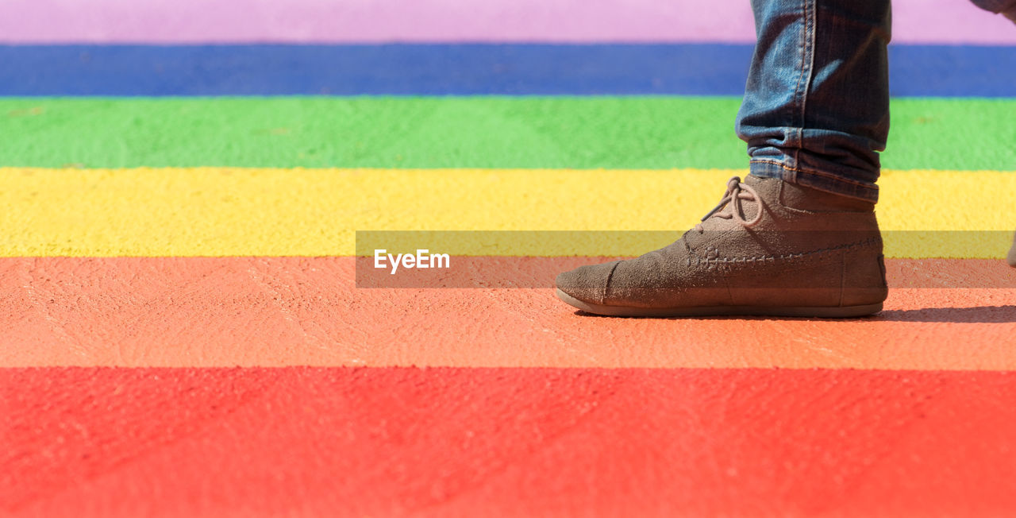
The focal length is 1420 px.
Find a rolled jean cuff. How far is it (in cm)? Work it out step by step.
Position in the image: (815, 180)
Edge pixels: (750, 165), (878, 195)
Size in pixels = √((878 - 750)² + (195 - 165)²) = 131 px
Real size ≈ 11.2 cm
Depth = focal length · real size / size in pixels = 1420 · 11.2 / 131 = 121.4 cm
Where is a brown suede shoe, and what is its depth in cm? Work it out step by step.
Position in the image: (749, 261)
Edge pixels: (557, 292), (880, 240)
Size in pixels = √((880 - 557)² + (292 - 240)²) = 327 px
Real size ≈ 28.5 cm
Depth = focal length · real size / size in pixels = 1420 · 28.5 / 327 = 123.8 cm
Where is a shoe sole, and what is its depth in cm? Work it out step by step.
Position in the image: (725, 310)
Edge pixels: (557, 294), (880, 310)
Size in pixels = √((880 - 557)² + (310 - 294)²) = 323 px
Real size ≈ 28.7 cm
Depth = focal length · real size / size in pixels = 1420 · 28.7 / 323 = 126.2 cm
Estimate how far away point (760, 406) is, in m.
1.052
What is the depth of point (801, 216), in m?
1.223
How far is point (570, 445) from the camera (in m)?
1.005
